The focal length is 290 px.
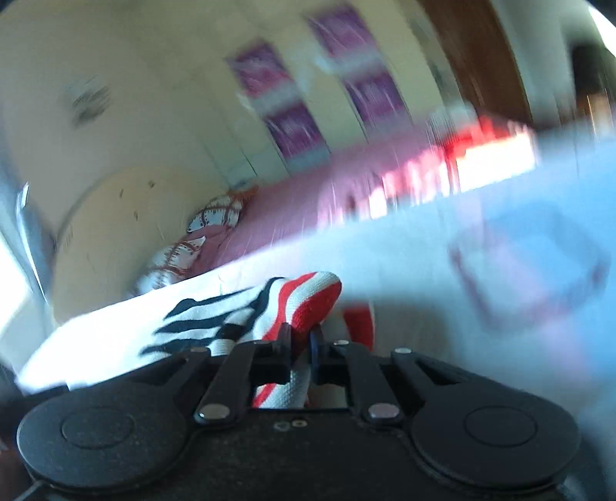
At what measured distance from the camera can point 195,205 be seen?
2.112m

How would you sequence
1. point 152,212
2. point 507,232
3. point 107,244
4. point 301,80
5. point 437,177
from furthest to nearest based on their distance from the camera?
point 301,80 > point 152,212 > point 107,244 > point 437,177 > point 507,232

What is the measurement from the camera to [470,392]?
61 mm

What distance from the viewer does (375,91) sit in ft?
6.763

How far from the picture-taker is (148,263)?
5.078ft

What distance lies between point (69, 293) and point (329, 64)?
2.413 meters

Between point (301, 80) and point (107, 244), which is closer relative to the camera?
point (107, 244)

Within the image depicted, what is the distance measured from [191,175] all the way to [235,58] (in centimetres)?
112.3

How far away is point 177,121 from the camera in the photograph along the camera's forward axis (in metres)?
2.201

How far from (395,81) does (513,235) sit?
2.443 m

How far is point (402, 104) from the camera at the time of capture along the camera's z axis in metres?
2.086

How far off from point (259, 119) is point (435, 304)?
2573 millimetres

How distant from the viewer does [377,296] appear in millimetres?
206

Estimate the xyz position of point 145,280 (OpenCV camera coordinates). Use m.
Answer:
(-0.758, 0.066, 1.262)

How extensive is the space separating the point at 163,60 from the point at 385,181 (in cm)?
248.1

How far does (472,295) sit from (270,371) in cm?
14.0

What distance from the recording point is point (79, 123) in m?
1.264

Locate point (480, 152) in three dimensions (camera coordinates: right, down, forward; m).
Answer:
(0.654, -0.421, 0.853)

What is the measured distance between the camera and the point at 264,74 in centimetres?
206.9

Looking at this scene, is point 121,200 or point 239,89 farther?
point 239,89

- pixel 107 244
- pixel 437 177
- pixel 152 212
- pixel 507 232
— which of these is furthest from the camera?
pixel 152 212

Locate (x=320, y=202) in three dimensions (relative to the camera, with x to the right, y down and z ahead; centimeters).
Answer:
(8.3, -28.3, 125.9)

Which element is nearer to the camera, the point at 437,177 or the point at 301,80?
the point at 437,177
